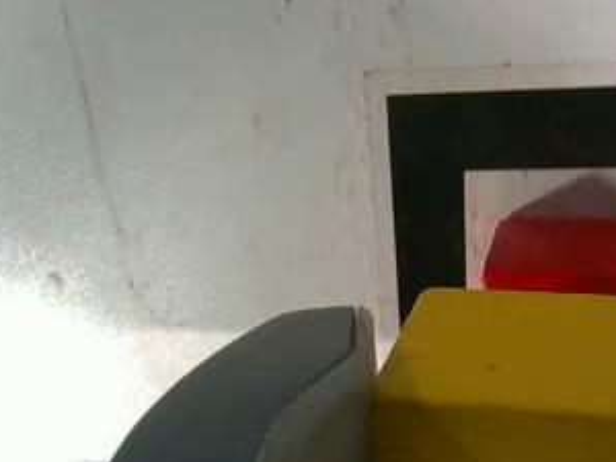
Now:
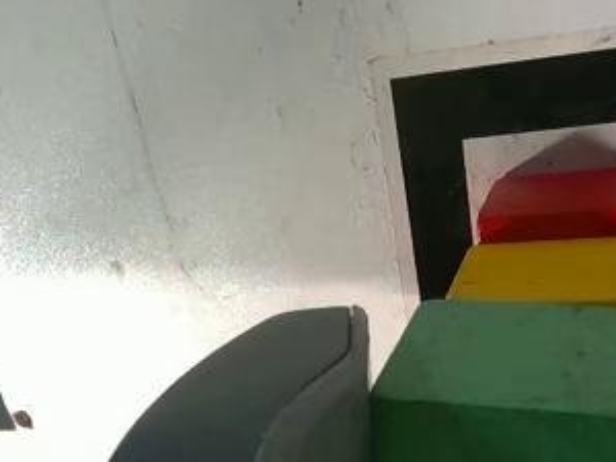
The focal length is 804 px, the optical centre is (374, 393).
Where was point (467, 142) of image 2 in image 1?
[469, 174]
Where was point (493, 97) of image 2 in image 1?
[504, 127]
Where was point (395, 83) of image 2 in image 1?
[392, 100]
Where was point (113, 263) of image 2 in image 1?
[52, 274]
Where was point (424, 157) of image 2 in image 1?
[418, 187]
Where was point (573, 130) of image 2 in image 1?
[591, 172]
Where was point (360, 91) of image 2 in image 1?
[350, 106]
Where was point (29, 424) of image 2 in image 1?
out of view
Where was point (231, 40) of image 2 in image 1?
[203, 32]
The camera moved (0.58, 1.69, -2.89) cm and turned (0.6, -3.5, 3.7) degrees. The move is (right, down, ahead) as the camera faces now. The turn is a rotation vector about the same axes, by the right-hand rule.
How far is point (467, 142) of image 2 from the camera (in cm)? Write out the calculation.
Same point in image 1: (469, 174)
Lens distortion: small
Without the rotation = (469, 174) rotated by (-0.6, 3.5, -3.7) degrees = (505, 174)
Shift in x = 505 - 467 = 38 px
Pixels from centre = 505 - 374 = 131 px
Depth = (focal length * move right - pixels from centre * move ahead) / shift = (804 * 0.58 - 131 * (-2.89)) / 38 = (466.32 - (-378.59)) / 38 = 844.91 / 38 = 22.2 cm
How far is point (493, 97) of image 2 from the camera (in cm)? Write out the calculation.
Same point in image 1: (504, 127)
Lens distortion: small
Without the rotation = (504, 127) rotated by (-0.6, 3.5, -3.7) degrees = (537, 124)
Shift in x = 537 - 493 = 44 px
Pixels from centre = 537 - 374 = 163 px
Depth = (focal length * move right - pixels from centre * move ahead) / shift = (804 * 0.58 - 163 * (-2.89)) / 44 = (466.32 - (-471.07)) / 44 = 937.39 / 44 = 21.3 cm
